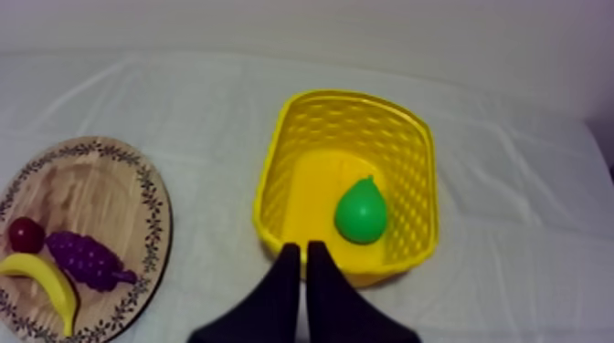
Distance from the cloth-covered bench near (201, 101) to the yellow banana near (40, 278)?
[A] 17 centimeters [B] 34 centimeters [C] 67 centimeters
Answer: [B]
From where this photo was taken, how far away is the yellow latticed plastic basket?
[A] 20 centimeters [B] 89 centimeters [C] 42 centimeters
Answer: [C]
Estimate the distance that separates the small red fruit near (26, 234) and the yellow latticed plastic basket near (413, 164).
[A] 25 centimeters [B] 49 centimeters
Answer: [B]
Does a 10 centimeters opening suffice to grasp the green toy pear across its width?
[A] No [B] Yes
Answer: [B]
